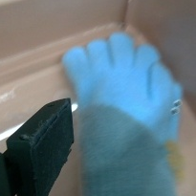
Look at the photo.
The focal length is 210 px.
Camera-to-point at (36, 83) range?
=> Its depth is about 17.3 cm.
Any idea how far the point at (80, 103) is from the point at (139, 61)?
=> Roughly 5.9 cm.
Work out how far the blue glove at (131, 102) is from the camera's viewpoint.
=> It's about 15.2 cm away.
